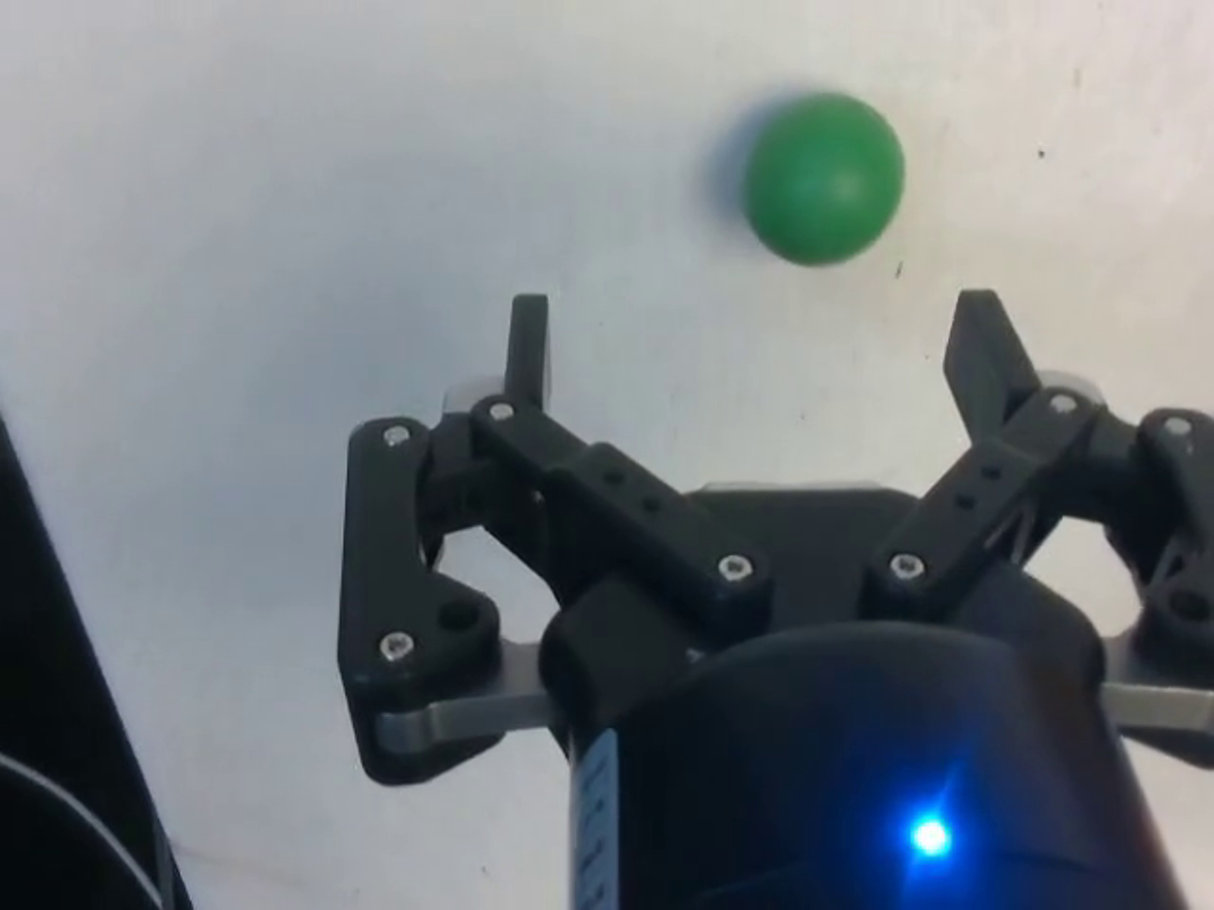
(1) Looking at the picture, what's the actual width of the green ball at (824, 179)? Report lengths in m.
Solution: 0.040 m
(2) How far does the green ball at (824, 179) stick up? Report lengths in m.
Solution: 0.040 m
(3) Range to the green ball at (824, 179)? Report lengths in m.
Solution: 0.294 m
